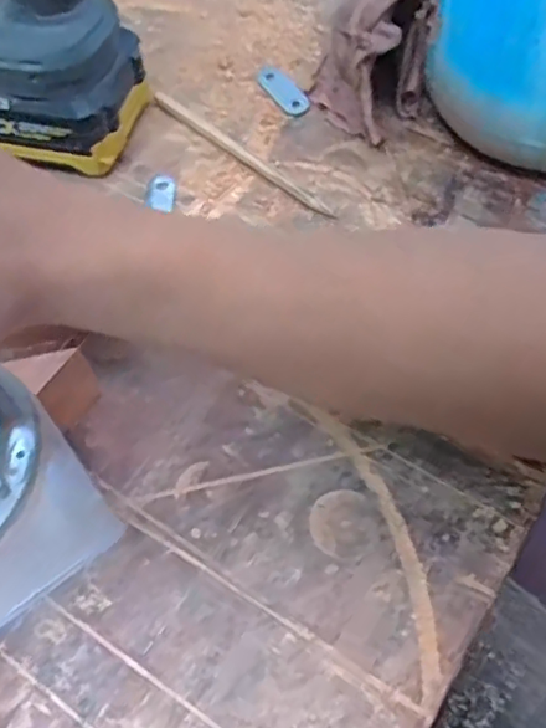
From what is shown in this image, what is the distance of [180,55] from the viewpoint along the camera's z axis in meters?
0.458

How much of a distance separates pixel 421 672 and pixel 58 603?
0.471 feet

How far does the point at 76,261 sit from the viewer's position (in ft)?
0.601

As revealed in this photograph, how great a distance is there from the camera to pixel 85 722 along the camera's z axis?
0.264 m

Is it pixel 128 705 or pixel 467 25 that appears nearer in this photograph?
pixel 128 705

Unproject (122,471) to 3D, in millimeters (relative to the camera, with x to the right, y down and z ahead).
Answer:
(-67, 48, 315)

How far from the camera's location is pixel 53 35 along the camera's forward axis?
1.166 ft

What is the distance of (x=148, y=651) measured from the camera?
0.276 m

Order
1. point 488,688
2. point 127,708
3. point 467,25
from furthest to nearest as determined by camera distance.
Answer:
point 488,688 → point 467,25 → point 127,708

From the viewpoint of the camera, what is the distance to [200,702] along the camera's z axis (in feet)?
0.874

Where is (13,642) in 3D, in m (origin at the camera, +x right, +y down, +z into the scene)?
(-0.103, 0.110, 0.279)

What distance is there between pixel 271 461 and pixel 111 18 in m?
0.253

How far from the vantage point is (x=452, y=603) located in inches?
11.17

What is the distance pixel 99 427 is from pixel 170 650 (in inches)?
4.01

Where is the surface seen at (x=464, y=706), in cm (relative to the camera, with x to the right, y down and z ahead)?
(13.4, 24.0, 51.6)

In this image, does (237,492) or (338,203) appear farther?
(338,203)

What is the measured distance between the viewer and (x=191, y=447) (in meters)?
0.319

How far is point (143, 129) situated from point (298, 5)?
6.10 inches

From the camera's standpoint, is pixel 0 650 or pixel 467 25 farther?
pixel 467 25

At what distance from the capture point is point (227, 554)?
29.5 centimetres

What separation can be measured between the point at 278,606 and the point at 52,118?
273 millimetres

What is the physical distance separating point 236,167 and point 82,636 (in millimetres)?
262

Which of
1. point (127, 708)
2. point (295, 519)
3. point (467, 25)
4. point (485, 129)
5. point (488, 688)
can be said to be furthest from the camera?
point (488, 688)
